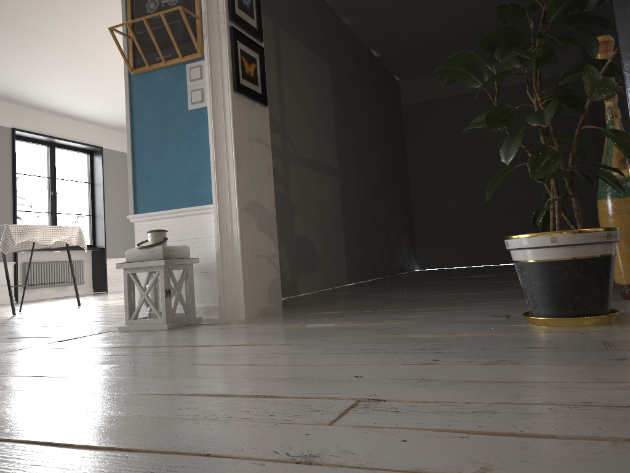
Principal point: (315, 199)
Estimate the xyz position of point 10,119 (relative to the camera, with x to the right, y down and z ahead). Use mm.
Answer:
(-4632, -1206, 8270)

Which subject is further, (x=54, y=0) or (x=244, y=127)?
(x=54, y=0)

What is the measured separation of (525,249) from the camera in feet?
5.75

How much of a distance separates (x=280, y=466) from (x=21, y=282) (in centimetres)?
900

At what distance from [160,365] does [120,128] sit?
30.7ft

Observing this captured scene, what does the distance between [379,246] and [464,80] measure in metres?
4.73

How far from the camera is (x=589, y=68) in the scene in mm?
1534

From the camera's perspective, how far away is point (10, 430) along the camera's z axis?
38.3 inches

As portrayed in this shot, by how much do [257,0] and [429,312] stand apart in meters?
2.06

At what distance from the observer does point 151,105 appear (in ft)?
10.1

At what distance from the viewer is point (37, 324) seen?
341cm

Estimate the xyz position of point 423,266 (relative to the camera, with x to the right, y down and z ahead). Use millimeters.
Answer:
(1674, 1033, 8390)

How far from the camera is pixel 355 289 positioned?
4582 mm

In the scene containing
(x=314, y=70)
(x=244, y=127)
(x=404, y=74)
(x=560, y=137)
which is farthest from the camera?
(x=404, y=74)

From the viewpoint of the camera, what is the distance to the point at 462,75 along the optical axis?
1.99 m

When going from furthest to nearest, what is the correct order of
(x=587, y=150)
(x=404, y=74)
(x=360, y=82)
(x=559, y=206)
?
(x=404, y=74) → (x=587, y=150) → (x=360, y=82) → (x=559, y=206)

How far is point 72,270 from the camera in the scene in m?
5.35

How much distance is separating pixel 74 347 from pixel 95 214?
8.29 m

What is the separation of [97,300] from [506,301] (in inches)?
203

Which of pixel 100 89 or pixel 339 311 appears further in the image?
pixel 100 89

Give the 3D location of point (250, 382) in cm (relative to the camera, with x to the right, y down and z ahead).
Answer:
(-15, 41, 122)

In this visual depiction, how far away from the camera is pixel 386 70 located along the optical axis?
798 centimetres

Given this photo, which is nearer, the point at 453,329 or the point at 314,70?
the point at 453,329
